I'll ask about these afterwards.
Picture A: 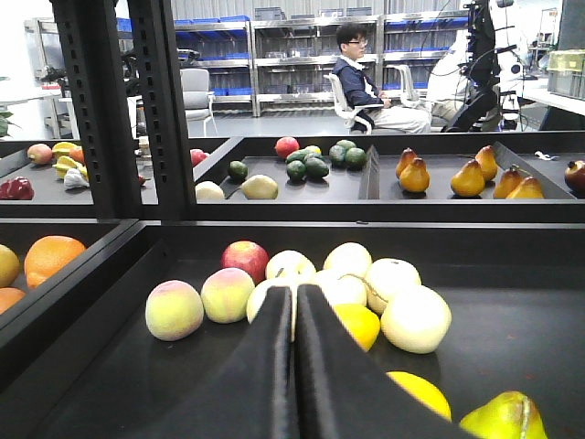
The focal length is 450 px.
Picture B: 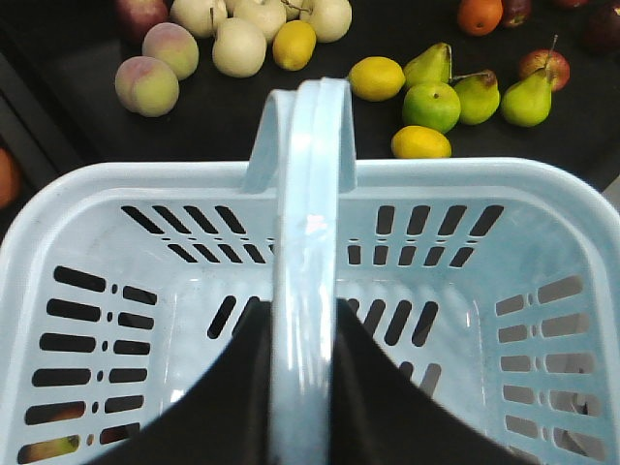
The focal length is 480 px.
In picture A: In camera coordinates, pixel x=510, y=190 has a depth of 97.6 centimetres.
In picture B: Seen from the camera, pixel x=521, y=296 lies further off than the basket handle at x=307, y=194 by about 17.2 centimetres.
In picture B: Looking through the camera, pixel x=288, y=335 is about 9.4 centimetres away.
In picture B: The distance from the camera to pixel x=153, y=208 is 24.9 centimetres.
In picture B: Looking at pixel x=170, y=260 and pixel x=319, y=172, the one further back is pixel x=170, y=260.
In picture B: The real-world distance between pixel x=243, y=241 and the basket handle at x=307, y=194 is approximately 20.1 centimetres.
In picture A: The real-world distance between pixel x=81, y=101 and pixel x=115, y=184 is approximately 16.1 centimetres.
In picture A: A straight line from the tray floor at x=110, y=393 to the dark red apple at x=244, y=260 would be 26.1 centimetres long.
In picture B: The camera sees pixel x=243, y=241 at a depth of 30.0 centimetres.
